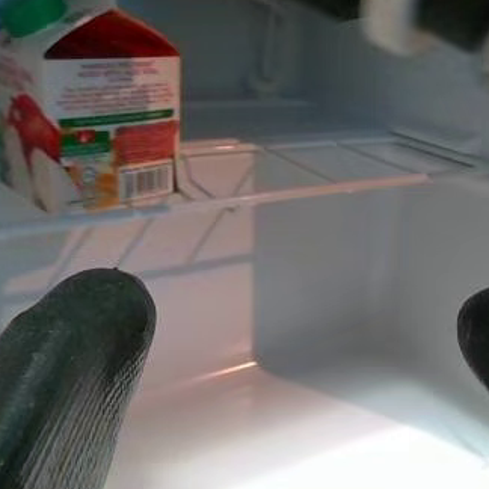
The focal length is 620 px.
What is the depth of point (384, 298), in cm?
52.2
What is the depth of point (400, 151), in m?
0.457
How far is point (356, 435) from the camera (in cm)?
43.0
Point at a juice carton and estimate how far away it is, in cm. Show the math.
Location: (85, 110)
Edges: (77, 12), (95, 208)
Size in pixels = √((95 - 77)² + (208 - 12)²) = 197 px
Actual size ≈ 8.8 cm
Depth = focal length · actual size / size in pixels = 620 · 8.8 / 197 = 27.7 cm
